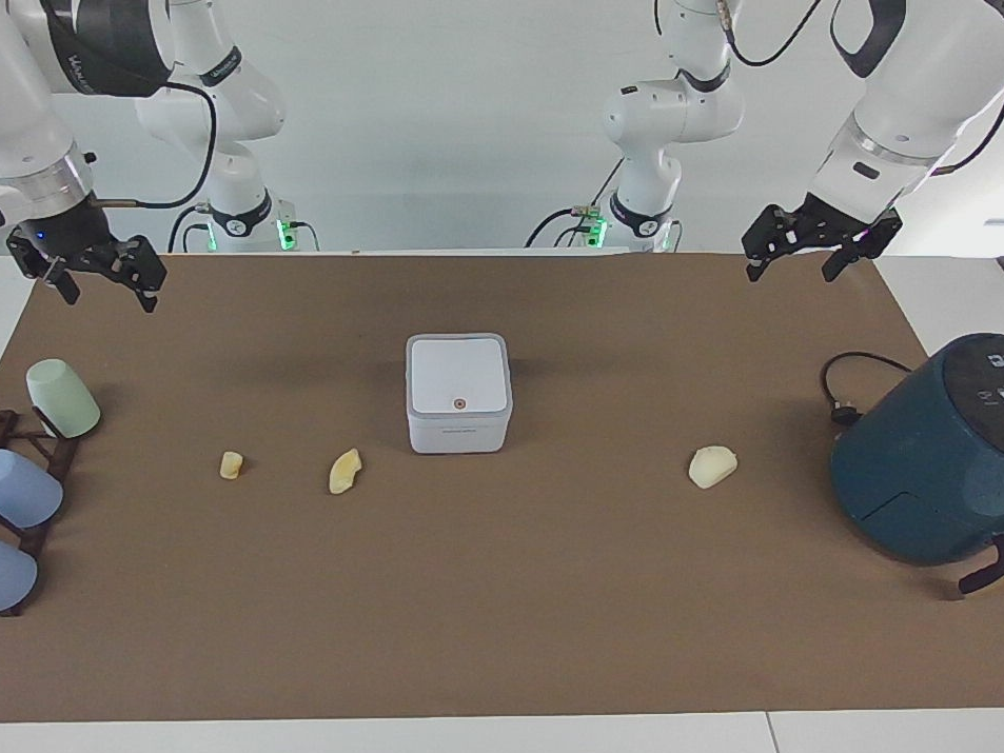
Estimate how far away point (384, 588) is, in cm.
86.8
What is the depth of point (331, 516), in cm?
92.5
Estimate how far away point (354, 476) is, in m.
0.954
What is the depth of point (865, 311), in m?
1.183
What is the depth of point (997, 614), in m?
0.870
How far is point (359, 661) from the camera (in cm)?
81.2
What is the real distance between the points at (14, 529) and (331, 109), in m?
1.240
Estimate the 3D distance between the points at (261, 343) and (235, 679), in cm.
53.5
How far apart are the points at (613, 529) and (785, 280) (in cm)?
63.8
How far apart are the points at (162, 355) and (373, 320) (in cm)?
35.9
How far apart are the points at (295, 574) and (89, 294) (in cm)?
67.3
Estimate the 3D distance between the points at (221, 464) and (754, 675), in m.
0.775
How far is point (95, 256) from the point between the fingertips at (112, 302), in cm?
9.4
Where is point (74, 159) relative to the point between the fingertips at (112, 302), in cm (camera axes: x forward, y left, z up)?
-17.1, -5.4, 10.8
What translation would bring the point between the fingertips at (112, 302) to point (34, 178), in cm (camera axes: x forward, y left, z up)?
-19.4, -3.3, 8.4
